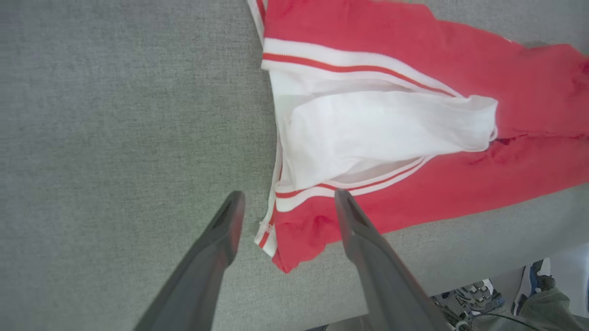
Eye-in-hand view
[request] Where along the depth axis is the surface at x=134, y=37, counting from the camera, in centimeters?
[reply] 14.5 cm.
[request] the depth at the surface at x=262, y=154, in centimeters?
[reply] 16.5 cm.
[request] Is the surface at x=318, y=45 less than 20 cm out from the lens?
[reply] Yes.
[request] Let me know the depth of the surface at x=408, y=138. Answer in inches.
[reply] 7.3 in.
